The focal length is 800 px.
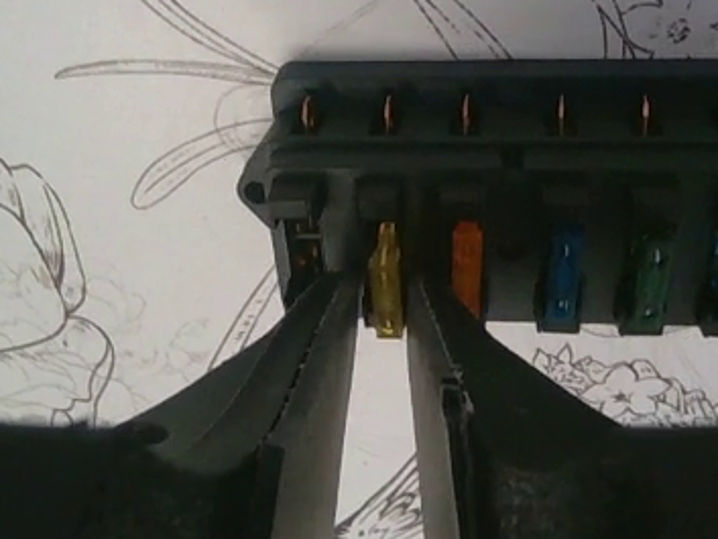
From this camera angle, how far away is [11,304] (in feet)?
0.691

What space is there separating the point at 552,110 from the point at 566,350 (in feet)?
0.230

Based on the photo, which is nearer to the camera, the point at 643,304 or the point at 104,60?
the point at 643,304

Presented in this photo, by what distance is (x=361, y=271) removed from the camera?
5.91 inches

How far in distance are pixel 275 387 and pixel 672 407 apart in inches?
5.51

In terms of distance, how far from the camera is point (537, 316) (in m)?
0.149

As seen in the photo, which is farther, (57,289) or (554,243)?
(57,289)

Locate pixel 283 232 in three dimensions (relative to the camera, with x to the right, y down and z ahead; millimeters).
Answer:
(-14, -7, 147)

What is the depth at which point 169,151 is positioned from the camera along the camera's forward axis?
177 millimetres

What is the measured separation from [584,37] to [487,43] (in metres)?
0.019

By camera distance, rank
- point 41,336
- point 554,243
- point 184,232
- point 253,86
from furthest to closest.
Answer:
point 41,336
point 184,232
point 253,86
point 554,243

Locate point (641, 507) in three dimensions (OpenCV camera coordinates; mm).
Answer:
(12, 10, 33)

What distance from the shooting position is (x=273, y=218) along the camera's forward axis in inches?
5.72

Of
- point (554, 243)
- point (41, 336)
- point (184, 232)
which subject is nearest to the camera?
point (554, 243)

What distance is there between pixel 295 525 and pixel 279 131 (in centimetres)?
9.7

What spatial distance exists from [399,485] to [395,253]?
0.350 feet

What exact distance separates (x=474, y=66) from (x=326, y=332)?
68 mm

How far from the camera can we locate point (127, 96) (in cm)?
17.0

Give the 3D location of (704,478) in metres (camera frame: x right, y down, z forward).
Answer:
(0.014, 0.009, 0.034)

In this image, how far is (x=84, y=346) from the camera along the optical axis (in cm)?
21.6

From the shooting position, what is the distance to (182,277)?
197mm

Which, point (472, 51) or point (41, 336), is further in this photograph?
point (41, 336)

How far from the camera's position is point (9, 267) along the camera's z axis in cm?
20.4
